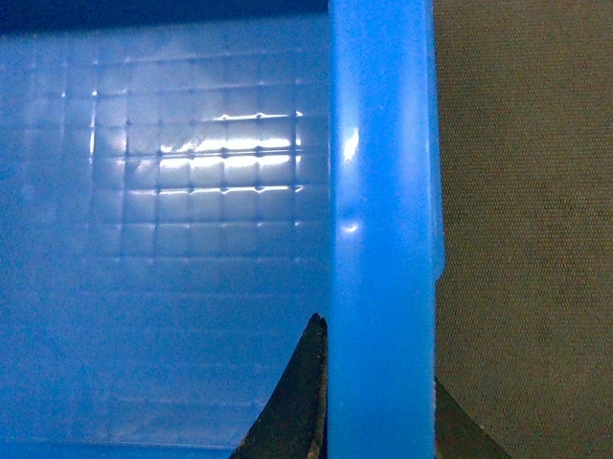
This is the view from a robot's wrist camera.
Query: what is the distance from camera to the point at (512,382) minus the distance to the point at (407,310)
Round it.
Result: Approx. 6 inches.
Query: Figure out whether the point at (374,108) or the point at (31,444) is nearer the camera.
Result: The point at (374,108).
Query: Where along the depth axis is the point at (360,57), counting from the camera? Round it.
Result: Approx. 3 inches.
Query: What's the z-distance of the point at (556,417) from the camera? Round it.
Result: Approx. 9 inches.
